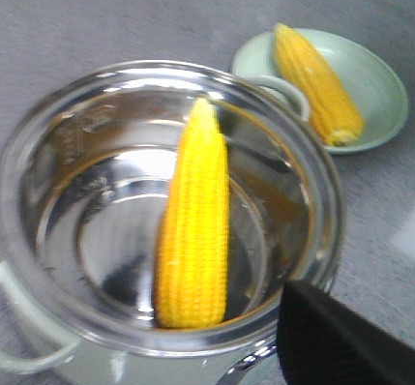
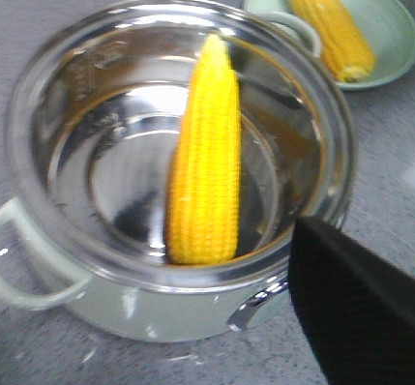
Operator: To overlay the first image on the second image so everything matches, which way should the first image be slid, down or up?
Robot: up
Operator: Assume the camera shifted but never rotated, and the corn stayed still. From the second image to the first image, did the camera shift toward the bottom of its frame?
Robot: no
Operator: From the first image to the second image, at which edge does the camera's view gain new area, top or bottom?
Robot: bottom
